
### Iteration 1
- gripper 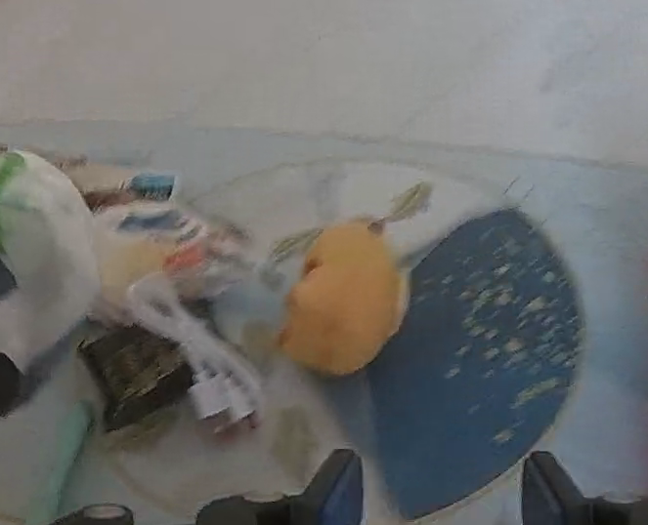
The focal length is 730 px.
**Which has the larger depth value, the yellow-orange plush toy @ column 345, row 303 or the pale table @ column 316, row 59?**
pale table


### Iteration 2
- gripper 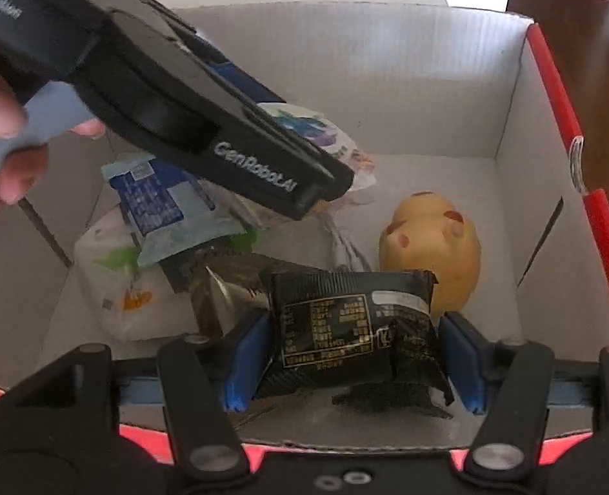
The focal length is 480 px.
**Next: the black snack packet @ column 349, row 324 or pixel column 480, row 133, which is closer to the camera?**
black snack packet @ column 349, row 324

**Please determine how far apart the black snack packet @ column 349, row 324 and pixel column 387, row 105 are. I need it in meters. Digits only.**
0.183

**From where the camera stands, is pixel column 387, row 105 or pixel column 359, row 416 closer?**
pixel column 359, row 416

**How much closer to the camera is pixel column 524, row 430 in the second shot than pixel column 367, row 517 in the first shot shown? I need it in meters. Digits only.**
0.204

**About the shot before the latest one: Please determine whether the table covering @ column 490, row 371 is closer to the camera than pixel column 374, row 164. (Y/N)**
Y

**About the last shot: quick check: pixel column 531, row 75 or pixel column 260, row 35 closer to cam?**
pixel column 531, row 75

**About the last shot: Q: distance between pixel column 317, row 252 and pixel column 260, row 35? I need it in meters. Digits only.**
0.125

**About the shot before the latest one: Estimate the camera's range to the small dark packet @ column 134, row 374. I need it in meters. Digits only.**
0.297

